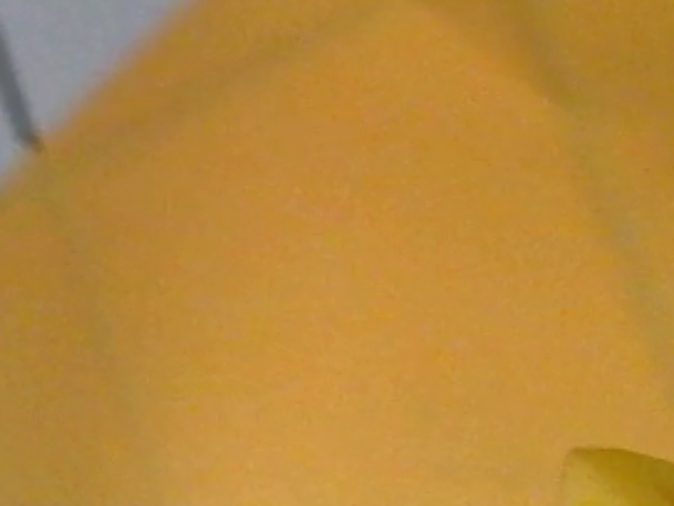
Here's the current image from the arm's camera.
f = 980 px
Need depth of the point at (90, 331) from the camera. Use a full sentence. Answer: Along the camera's viewing axis, the point at (90, 331) is 187 millimeters out.
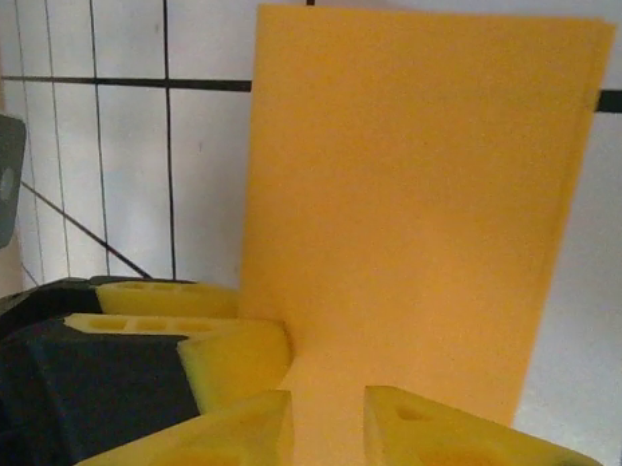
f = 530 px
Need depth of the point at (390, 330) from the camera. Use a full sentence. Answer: Along the camera's viewing axis, the point at (390, 330) is 140 millimeters out.
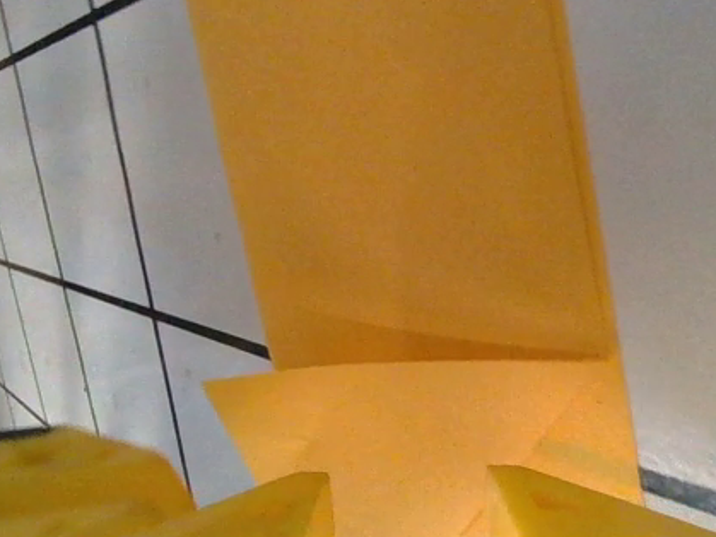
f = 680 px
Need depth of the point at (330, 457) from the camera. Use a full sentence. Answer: Along the camera's viewing axis, the point at (330, 457) is 171 millimeters out.
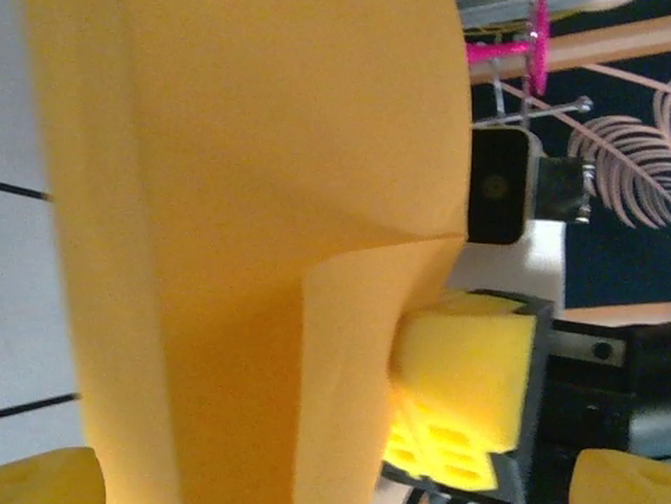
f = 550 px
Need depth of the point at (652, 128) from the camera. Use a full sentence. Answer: Along the camera's viewing axis, the point at (652, 128) is 688 millimeters out.
